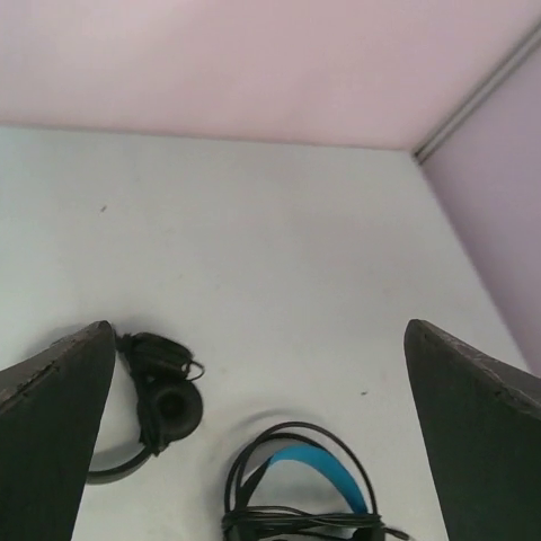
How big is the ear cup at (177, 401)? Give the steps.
Physical span ≈ 5.8 cm
Edges: (171, 381), (188, 435)
Span in the image = √((188 - 171)² + (435 - 381)²) = 57 px
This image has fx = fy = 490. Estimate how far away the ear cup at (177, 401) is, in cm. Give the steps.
Depth = focal length · physical span / span in the image = 490 · 5.8 / 57 = 49.9 cm
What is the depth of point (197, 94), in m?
0.71
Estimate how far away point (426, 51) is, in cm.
77.7
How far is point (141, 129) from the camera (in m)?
0.73
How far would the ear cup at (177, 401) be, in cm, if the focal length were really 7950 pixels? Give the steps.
Depth = focal length · physical span / span in the image = 7950 · 5.8 / 57 = 808.9 cm
